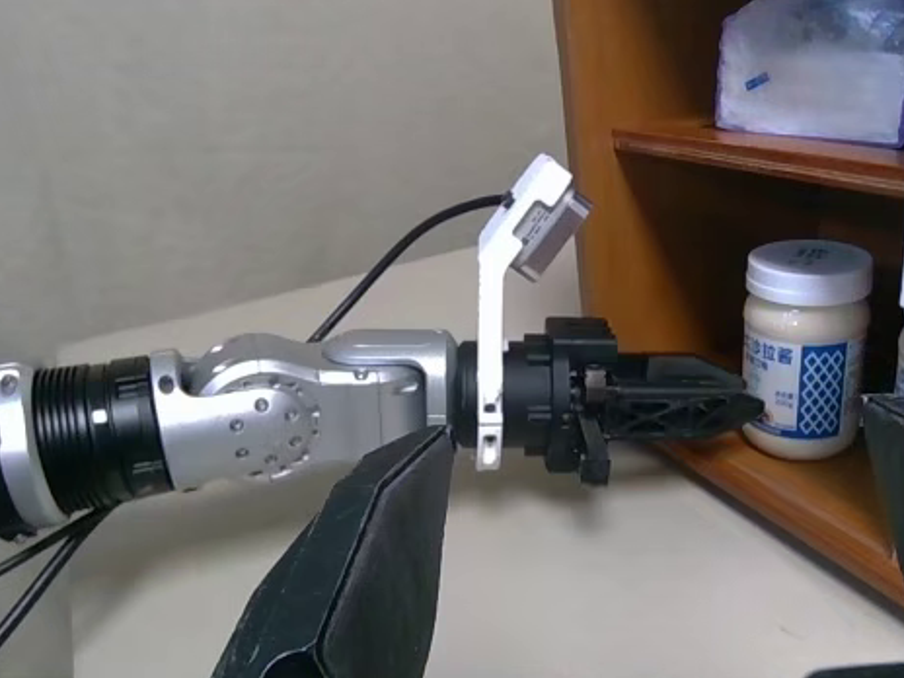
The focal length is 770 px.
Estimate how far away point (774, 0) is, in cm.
30.0
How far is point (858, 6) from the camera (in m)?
0.278
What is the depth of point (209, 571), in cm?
30.7
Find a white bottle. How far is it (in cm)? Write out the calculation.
Location: (807, 312)
Edge pixels: (798, 459), (811, 239)
Apparent span = sqrt((811 - 798)^2 + (459 - 239)^2) = 220 px
Physical span ≈ 9.8 cm
Distance from the camera = focal length * physical span / apparent span = 770 * 9.8 / 220 = 34.3 cm
